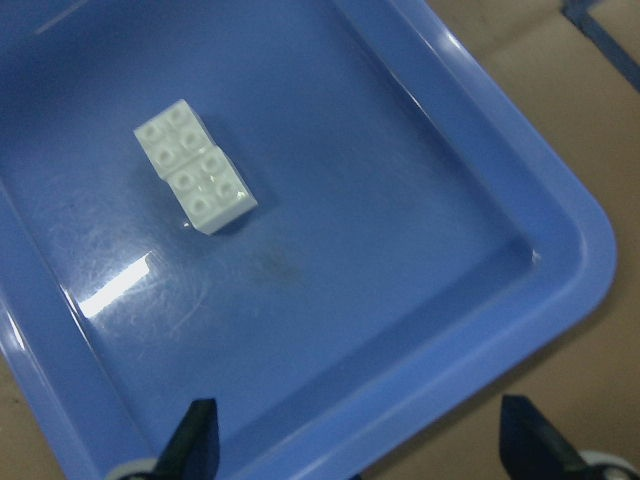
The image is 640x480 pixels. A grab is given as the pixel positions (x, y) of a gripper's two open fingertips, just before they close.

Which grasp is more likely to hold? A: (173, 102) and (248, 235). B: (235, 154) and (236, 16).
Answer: A

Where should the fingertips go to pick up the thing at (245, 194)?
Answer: [[158, 201], [241, 140]]

